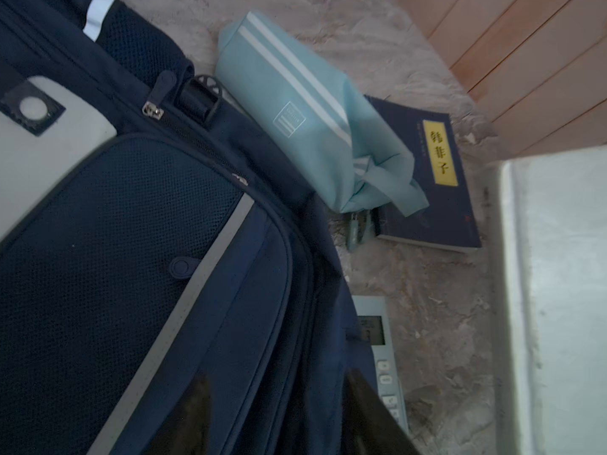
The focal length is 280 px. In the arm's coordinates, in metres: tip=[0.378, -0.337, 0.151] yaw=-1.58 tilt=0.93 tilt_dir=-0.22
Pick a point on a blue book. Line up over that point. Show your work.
Blue book: pixel (441, 226)
Where the gripper would land: (238, 378)
Gap right in the image ≈ 0.235 m
Gap up in the image ≈ 0.138 m
Image right, in the arm's axes = (cos(yaw), sin(yaw)) = (cos(-1.58), sin(-1.58)) = (-0.009, -1.000)
Image up, in the arm's axes = (-sin(yaw), cos(yaw)) = (1.000, -0.009)
Move = gap right * image right + gap up * image up = 0.235 * (-0.009, -1.000) + 0.138 * (1.000, -0.009) = (0.136, -0.236) m
Goal = tip + move = (0.378, -0.337) + (0.136, -0.236) = (0.514, -0.573) m
Distance to move = sqrt(0.136^2 + (-0.236)^2) = 0.272 m
Lined up to begin with (within 0.02 m)? 0.272 >= 0.02, so no
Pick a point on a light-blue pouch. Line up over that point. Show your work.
Light-blue pouch: pixel (300, 97)
Where the gripper would land: (238, 378)
Gap right in the image ≈ 0.051 m
Gap up in the image ≈ 0.226 m
Image right, in the arm's axes = (cos(yaw), sin(yaw)) = (cos(-1.58), sin(-1.58)) = (-0.009, -1.000)
Image up, in the arm's axes = (-sin(yaw), cos(yaw)) = (1.000, -0.009)
Move = gap right * image right + gap up * image up = 0.051 * (-0.009, -1.000) + 0.226 * (1.000, -0.009) = (0.226, -0.053) m
Goal = tip + move = (0.378, -0.337) + (0.226, -0.053) = (0.604, -0.390) m
Distance to move = sqrt(0.226^2 + (-0.053)^2) = 0.232 m
Lined up to begin with (within 0.02 m)? 0.232 >= 0.02, so no
